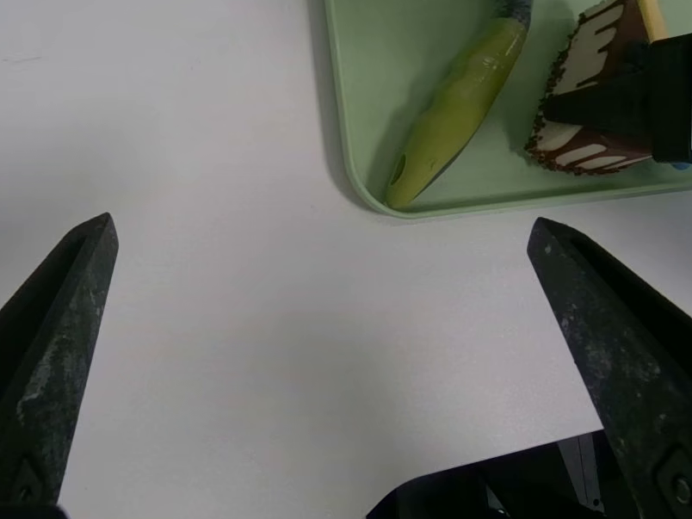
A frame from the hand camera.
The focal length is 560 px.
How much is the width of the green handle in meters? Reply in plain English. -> I'd estimate 0.027 metres.
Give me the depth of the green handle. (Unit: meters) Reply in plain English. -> 0.282 metres.
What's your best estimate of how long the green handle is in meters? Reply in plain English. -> About 0.118 metres, I think.
